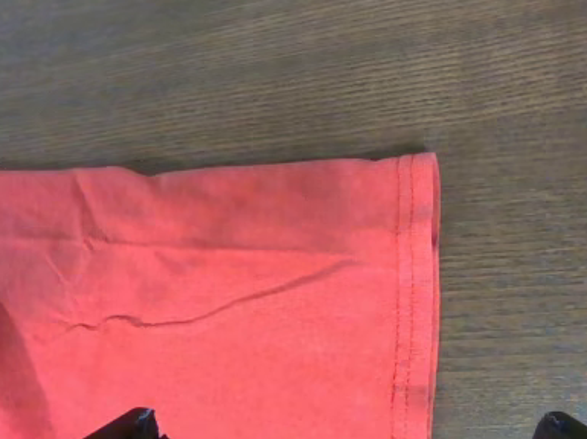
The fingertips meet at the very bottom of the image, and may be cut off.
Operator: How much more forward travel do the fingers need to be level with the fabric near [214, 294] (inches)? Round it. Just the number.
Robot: 5
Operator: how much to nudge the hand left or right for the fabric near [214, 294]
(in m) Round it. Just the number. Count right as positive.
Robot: -0.06
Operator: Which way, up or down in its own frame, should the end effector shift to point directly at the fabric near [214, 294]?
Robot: down
